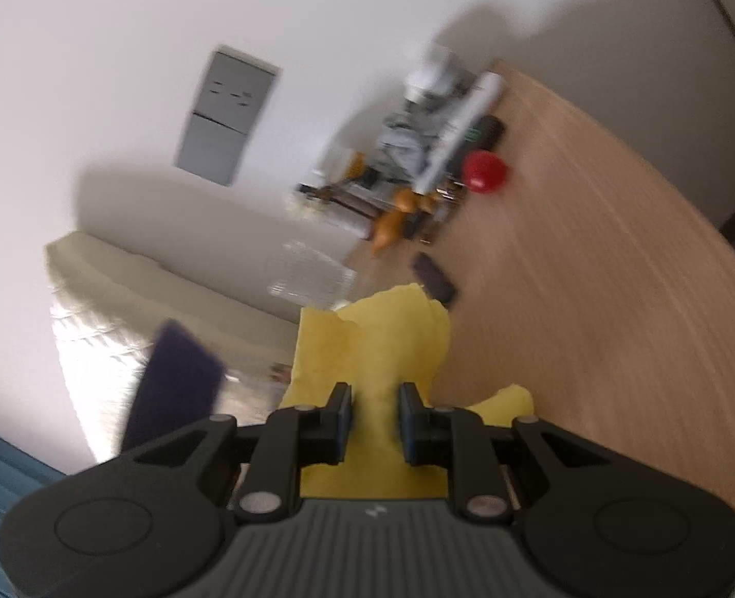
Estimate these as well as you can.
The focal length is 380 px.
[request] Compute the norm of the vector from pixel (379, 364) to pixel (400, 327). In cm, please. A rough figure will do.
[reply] About 2 cm
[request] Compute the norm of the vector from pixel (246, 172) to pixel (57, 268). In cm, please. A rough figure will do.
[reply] About 35 cm
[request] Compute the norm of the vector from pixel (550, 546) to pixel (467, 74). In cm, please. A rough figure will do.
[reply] About 41 cm
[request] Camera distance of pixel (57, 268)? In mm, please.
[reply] About 467 mm
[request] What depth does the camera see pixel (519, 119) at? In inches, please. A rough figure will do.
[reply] About 11 in
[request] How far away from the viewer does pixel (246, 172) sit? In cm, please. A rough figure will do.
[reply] About 47 cm
